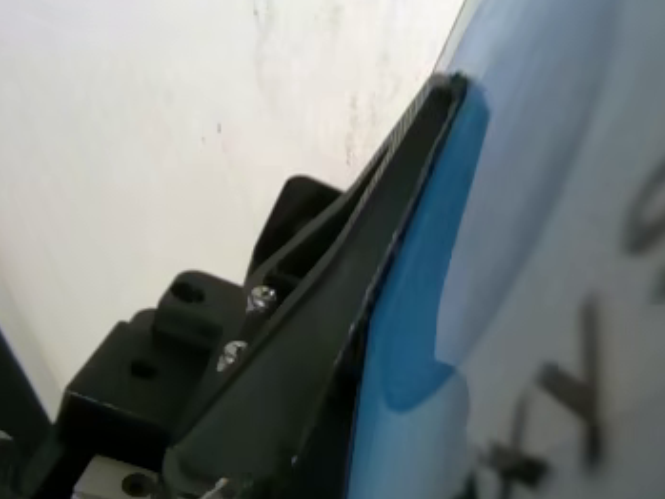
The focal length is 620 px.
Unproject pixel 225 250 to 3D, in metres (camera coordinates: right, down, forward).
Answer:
(-0.072, 0.001, 0.450)

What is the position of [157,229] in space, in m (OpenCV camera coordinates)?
(-0.110, -0.012, 0.421)

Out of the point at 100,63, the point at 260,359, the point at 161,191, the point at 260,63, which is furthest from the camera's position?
the point at 161,191

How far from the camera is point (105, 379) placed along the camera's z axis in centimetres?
13.8

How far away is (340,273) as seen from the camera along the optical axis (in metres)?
0.10

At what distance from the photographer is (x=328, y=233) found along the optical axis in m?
0.13

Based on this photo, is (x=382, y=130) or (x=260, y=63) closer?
(x=260, y=63)

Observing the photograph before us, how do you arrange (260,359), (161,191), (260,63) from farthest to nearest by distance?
(161,191), (260,63), (260,359)

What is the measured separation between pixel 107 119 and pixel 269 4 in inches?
4.24

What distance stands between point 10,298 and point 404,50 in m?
0.29

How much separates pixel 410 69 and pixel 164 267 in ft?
0.69

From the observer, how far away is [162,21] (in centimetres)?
33.6

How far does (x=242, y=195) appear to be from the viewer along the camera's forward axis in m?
0.43

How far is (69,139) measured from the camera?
364 mm

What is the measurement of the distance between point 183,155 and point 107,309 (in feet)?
0.44

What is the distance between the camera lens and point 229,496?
0.08m

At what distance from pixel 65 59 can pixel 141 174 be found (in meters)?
0.08

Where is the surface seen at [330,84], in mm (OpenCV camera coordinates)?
(1, -101, 391)

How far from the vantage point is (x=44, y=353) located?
465mm

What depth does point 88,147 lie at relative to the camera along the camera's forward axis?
0.37 metres

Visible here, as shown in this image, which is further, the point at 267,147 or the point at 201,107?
the point at 267,147

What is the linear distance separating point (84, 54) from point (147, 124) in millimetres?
49

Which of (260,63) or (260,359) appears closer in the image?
(260,359)
